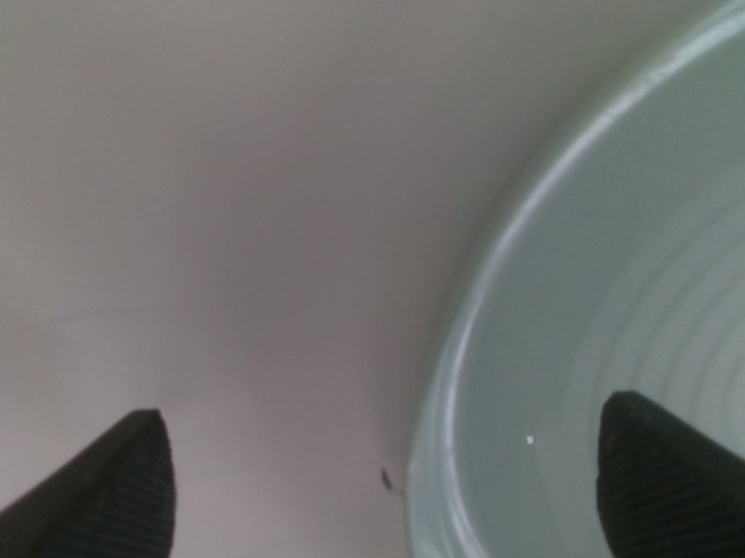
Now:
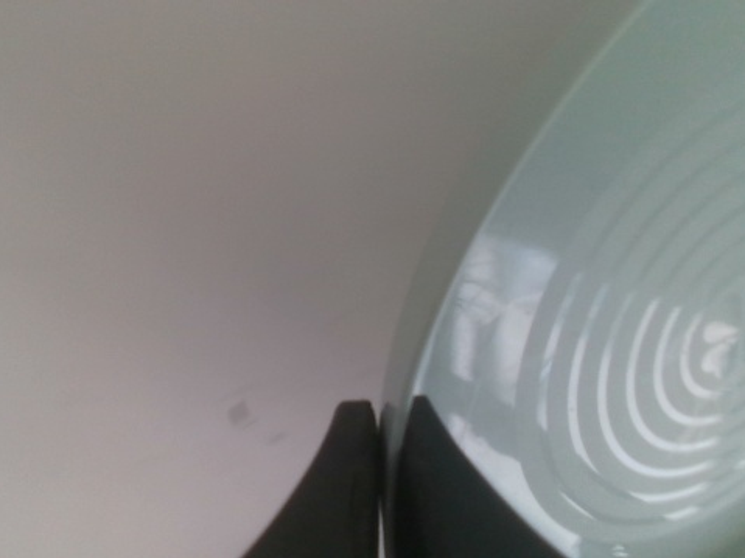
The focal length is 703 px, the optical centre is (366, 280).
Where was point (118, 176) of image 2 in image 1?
[240, 191]
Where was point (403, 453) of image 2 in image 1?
on the gripper
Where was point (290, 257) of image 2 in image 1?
[458, 282]
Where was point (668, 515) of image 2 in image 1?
out of view
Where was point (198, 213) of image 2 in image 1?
[341, 233]
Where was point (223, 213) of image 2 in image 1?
[373, 231]
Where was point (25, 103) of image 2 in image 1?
[119, 102]
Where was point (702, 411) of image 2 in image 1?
out of view
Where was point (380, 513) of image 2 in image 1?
on the gripper
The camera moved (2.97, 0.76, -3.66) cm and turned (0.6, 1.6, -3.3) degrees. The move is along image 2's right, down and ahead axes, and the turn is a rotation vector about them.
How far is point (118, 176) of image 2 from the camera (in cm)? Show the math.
Same point in image 1: (240, 191)
Lens distortion: small
With the camera's turn undone = (240, 191) rotated by (-0.6, -1.6, 3.3) degrees = (225, 190)
Shift in x = 225 - 118 = 107 px
Pixels from centre = 225 - 366 = -141 px
Depth = (focal length * move right - pixels from centre * move ahead) / shift = (703 * 2.97 - (-141) * (-3.66)) / 107 = (2087.91 - 516.06) / 107 = 1571.85 / 107 = 14.7 cm
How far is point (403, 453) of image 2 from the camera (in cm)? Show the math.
Same point in image 1: it moves with the camera, so can't triangulate
Depth: about 9.9 cm
